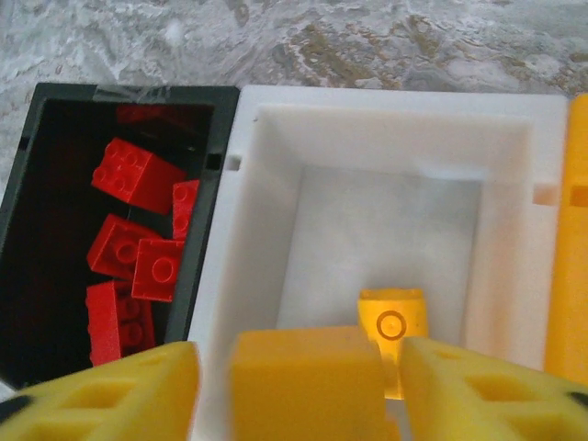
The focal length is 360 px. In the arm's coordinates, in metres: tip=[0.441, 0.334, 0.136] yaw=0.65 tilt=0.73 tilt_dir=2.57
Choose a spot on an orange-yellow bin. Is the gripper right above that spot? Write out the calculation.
Orange-yellow bin: at (566, 276)
Spot straight below the gripper: (299, 356)
Gap right in the image: about 0.074 m
Gap up in the image: about 0.020 m
Image right, in the arm's axes = (cos(yaw), sin(yaw)) = (cos(0.65), sin(0.65)) = (0.796, 0.605)
Image up, in the arm's axes = (-sin(yaw), cos(yaw)) = (-0.605, 0.796)
Move = gap right * image right + gap up * image up = 0.074 * (0.796, 0.605) + 0.020 * (-0.605, 0.796) = (0.047, 0.061) m
New position = tip + move = (0.441, 0.334) + (0.047, 0.061) = (0.488, 0.395) m
Distance to move = sqrt(0.047^2 + 0.061^2) = 0.077 m
Lined up (within 0.02 m)? 0.077 >= 0.02, so no
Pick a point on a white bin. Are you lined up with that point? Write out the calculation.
White bin: at (396, 96)
Spot straight below the gripper: (299, 356)
Gap right in the image: about 0.031 m
Gap up in the image: about 0.088 m
Image right, in the arm's axes = (cos(yaw), sin(yaw)) = (cos(0.65), sin(0.65)) = (0.796, 0.605)
Image up, in the arm's axes = (-sin(yaw), cos(yaw)) = (-0.605, 0.796)
Move = gap right * image right + gap up * image up = 0.031 * (0.796, 0.605) + 0.088 * (-0.605, 0.796) = (-0.029, 0.089) m
New position = tip + move = (0.441, 0.334) + (-0.029, 0.089) = (0.412, 0.423) m
Distance to move = sqrt((-0.029)^2 + 0.089^2) = 0.094 m
Lined up (within 0.02 m)? 0.094 >= 0.02, so no
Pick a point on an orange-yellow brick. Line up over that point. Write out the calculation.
Orange-yellow brick: at (392, 322)
Spot straight below the gripper: (299, 356)
Gap right in the image: about 0.020 m
Gap up in the image: about 0.005 m
Image right, in the arm's axes = (cos(yaw), sin(yaw)) = (cos(0.65), sin(0.65)) = (0.796, 0.605)
Image up, in the arm's axes = (-sin(yaw), cos(yaw)) = (-0.605, 0.796)
Move = gap right * image right + gap up * image up = 0.020 * (0.796, 0.605) + 0.005 * (-0.605, 0.796) = (0.013, 0.016) m
New position = tip + move = (0.441, 0.334) + (0.013, 0.016) = (0.454, 0.350) m
Distance to move = sqrt(0.013^2 + 0.016^2) = 0.021 m
Lined up already (within 0.02 m)? 0.021 >= 0.02, so no
